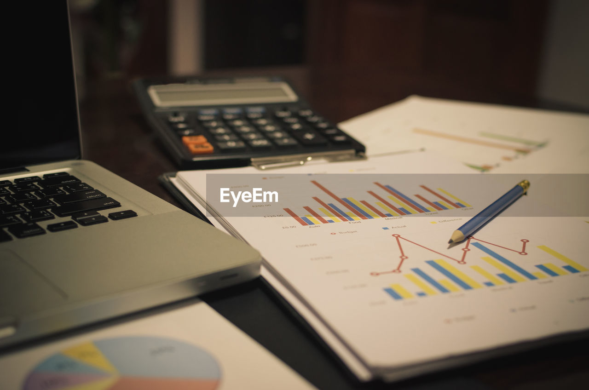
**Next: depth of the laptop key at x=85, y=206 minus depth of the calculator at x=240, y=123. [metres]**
-0.18

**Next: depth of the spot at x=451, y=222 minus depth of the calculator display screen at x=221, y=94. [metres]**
-0.21

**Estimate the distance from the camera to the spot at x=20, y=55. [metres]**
0.52

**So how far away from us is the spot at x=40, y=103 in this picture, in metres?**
0.53

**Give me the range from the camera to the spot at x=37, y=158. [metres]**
0.53

